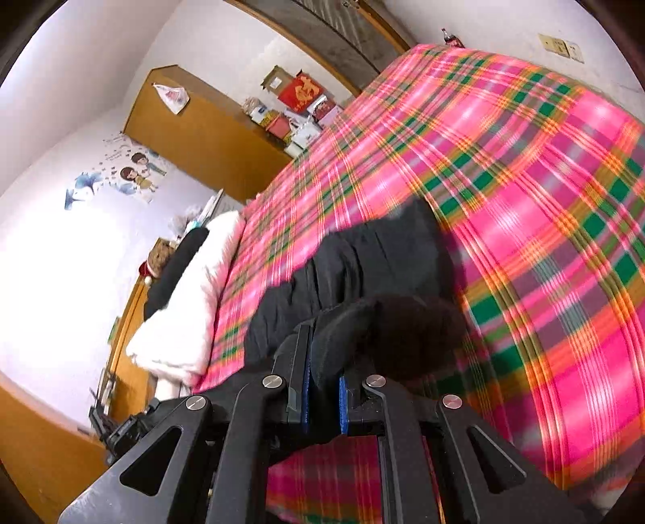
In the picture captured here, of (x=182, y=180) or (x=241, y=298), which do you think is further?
(x=182, y=180)

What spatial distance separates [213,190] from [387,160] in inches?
93.81

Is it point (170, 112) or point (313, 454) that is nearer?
point (313, 454)

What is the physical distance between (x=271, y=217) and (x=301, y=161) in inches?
12.86

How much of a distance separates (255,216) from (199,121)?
1.529 metres

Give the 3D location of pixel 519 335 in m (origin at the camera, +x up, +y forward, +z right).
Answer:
(-0.076, 0.216, 0.235)

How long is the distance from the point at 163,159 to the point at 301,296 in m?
2.660

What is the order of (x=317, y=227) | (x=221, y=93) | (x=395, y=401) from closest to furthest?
(x=395, y=401), (x=317, y=227), (x=221, y=93)

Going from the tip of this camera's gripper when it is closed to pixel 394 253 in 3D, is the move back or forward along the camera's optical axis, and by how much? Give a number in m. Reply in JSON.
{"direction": "forward", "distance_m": 0.225}

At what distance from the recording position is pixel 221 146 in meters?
2.103

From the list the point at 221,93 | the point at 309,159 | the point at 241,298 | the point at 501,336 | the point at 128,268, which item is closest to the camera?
the point at 501,336

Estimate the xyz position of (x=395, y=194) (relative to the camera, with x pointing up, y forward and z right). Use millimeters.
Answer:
(167, 502, 164)

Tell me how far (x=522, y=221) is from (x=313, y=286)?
34.4 centimetres

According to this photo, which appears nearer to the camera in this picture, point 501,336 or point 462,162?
point 501,336

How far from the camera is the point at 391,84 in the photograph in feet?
2.442

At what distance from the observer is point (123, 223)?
1499 millimetres

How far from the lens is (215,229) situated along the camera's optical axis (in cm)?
122.5

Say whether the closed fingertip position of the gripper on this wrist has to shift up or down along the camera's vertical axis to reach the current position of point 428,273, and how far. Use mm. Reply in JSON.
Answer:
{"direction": "up", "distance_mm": 33}

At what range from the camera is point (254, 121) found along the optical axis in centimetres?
221.5

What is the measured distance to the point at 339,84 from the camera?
211.0 centimetres

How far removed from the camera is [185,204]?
208.4 centimetres

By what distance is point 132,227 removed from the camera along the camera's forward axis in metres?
1.554

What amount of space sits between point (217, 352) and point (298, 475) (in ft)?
2.080

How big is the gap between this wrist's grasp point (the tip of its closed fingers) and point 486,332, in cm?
24.3

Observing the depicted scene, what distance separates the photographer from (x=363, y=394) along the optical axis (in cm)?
7.7

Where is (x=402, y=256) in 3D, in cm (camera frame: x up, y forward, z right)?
(2.1, 34.3, 11.9)

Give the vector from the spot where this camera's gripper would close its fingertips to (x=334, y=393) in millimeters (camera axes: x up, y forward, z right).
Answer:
(-10, -42, 5)
